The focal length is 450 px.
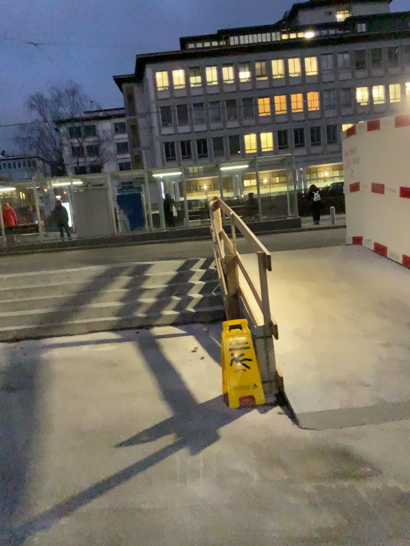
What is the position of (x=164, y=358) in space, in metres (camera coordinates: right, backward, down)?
(-0.43, -4.93, 1.00)

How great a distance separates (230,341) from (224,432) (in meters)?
0.76

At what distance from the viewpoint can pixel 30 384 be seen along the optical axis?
4406mm

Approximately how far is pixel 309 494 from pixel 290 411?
34.6 inches

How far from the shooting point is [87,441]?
10.0 ft

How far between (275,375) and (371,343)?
1.19 meters

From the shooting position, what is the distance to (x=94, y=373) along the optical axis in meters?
4.59

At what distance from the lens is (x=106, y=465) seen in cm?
274

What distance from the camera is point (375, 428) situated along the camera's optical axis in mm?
2848

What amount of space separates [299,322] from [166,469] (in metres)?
2.57

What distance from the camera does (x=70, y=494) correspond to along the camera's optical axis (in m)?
2.47

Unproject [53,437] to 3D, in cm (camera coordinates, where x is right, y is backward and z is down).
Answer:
(-105, -316, 119)

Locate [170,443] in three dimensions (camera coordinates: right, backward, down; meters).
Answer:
(-0.22, -2.94, 1.15)

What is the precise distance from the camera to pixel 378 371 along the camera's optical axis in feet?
11.7

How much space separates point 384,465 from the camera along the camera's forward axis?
8.17 feet

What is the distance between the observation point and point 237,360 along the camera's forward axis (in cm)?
349
